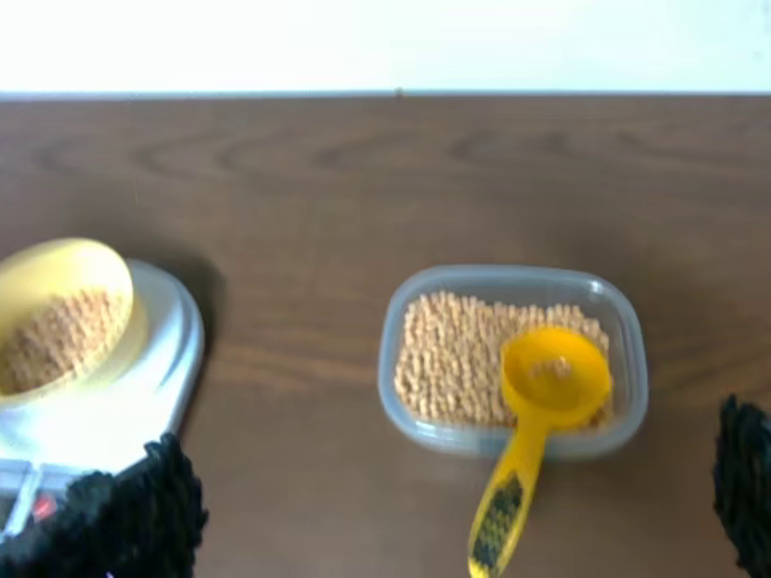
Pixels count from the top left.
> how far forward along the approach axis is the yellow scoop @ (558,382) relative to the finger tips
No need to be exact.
Looks like 21 centimetres.
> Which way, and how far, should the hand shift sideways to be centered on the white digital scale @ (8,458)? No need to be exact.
29 centimetres to the left to line up with the white digital scale.
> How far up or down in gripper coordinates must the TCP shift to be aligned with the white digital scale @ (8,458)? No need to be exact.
The up/down move of the end effector in its own frame that lines it up with the white digital scale @ (8,458) is 18 centimetres down.
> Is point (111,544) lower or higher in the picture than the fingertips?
In the picture, point (111,544) appears lower than the fingertips.
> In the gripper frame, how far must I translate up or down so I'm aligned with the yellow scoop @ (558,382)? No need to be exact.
For the arm to point straight at the yellow scoop @ (558,382), its up/down shift in the tool frame is 12 centimetres down.
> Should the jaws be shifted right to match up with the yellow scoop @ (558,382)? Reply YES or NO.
YES
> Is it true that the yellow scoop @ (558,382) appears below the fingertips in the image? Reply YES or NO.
NO.
